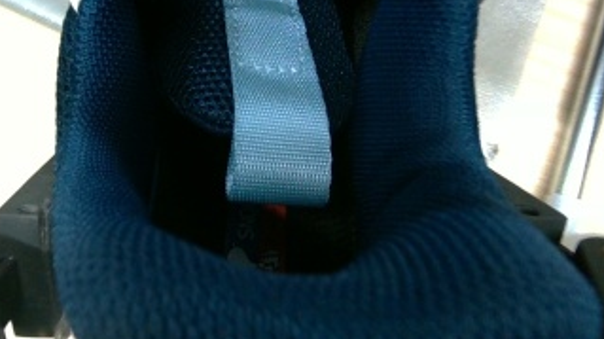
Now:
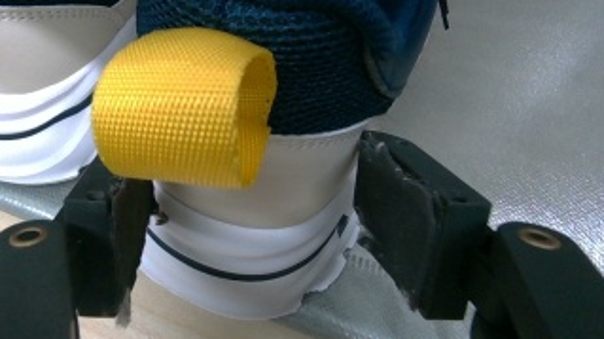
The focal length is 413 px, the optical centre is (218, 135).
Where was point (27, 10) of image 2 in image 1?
out of view
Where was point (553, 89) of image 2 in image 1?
out of view
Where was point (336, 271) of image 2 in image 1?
hidden
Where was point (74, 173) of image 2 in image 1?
out of view
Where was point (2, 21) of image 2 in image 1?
out of view
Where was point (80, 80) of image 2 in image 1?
out of view
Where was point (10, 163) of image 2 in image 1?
out of view
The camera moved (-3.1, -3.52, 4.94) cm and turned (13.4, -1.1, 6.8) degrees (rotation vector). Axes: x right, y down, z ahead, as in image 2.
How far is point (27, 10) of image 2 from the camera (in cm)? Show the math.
In image 1: out of view, so can't triangulate
Depth by eye ≈ 11.9 cm
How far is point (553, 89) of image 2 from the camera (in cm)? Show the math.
In image 1: out of view, so can't triangulate
Depth by eye ≈ 16.9 cm
